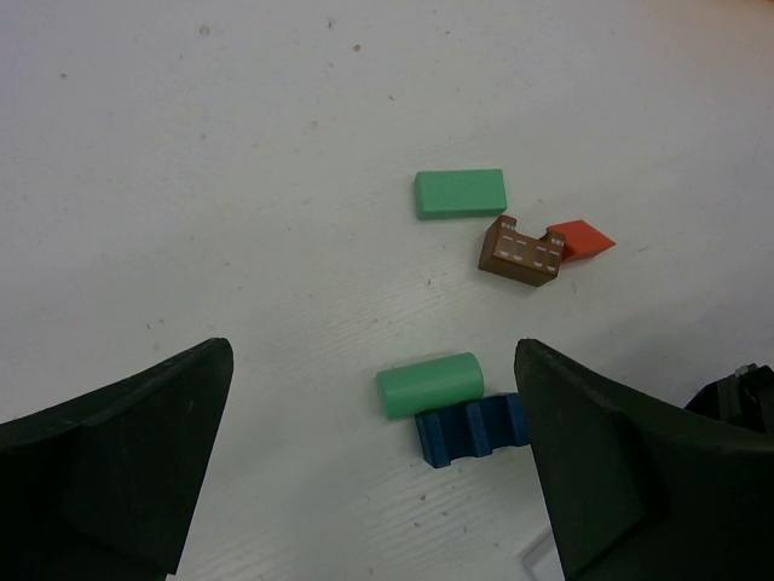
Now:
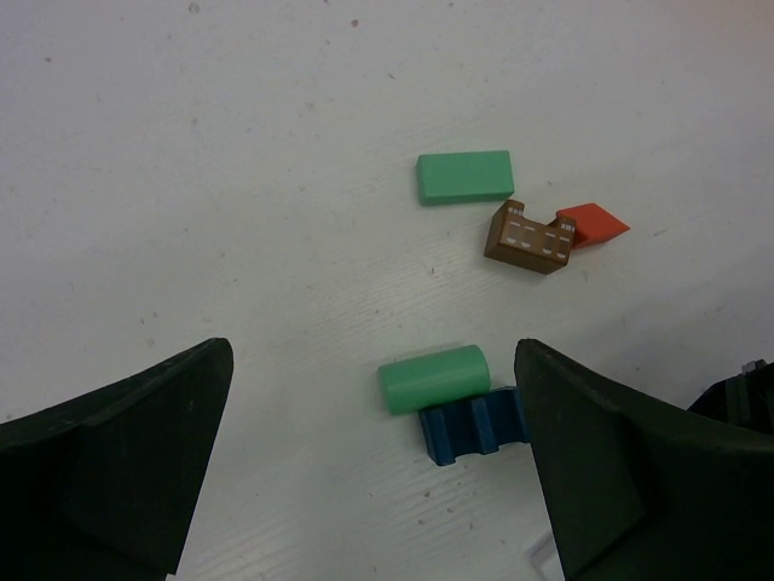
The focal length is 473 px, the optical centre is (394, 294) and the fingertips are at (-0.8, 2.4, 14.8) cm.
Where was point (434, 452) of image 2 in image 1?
[430, 455]
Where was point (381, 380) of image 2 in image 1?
[379, 386]
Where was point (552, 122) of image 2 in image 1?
[542, 144]
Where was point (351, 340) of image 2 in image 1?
[350, 347]
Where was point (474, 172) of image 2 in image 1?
[469, 189]
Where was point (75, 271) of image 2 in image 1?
[84, 278]
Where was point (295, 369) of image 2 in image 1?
[296, 375]
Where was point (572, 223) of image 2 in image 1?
[562, 238]
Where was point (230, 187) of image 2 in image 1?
[236, 199]
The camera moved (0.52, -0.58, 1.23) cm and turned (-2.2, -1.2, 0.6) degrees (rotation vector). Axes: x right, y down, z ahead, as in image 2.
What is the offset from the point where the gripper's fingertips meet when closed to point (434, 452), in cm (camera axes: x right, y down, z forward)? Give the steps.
In image 1: (430, 455)
Lens distortion: small
Without the rotation = (430, 455) rotated by (2.2, 1.2, -0.6) degrees = (441, 435)
Disparity in y = 435 - 452 = -17 px
Pixels from centre = 435 - 294 = 141 px
Depth = (focal length * move down - pixels from centre * move ahead) / disparity = (473 * (-0.58) - 141 * 1.23) / (-17) = (-274.34 - 173.43) / (-17) = -447.77 / (-17) = 26.3 cm
Right of the camera = (x - centre x) * depth / focal length = (434 - 394) * 26.3 / 473 = 2.2 cm
Down from the camera = (y - centre y) * depth / focal length = (452 - 294) * 26.3 / 473 = 8.8 cm
From the fingertips = (right, down, depth) - fingertips = (2.2, 8.8, 26.3) - (-0.8, 2.4, 14.8) = (3.0, 6.4, 11.5) cm
If I closed now, would that point be between the fingertips? no
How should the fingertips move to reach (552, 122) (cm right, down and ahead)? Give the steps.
In image 1: (542, 144)
Lens distortion: small
Without the rotation = (542, 144) rotated by (2.2, 1.2, -0.6) degrees = (553, 121)
Disparity in x = 553 - 552 = 1 px, too small to triangulate
Depth by eye ≈ 32.8 cm
Right of the camera = (x - centre x) * depth / focal length = (552 - 394) * 32.8 / 473 = 11.0 cm
Down from the camera = (y - centre y) * depth / focal length = (122 - 294) * 32.8 / 473 = -11.9 cm
From the fingertips = (right, down, depth) - fingertips = (11.0, -11.9, 32.8) - (-0.8, 2.4, 14.8) = (11.8, -14.3, 18.0) cm
If I closed now, would that point be between the fingertips? no
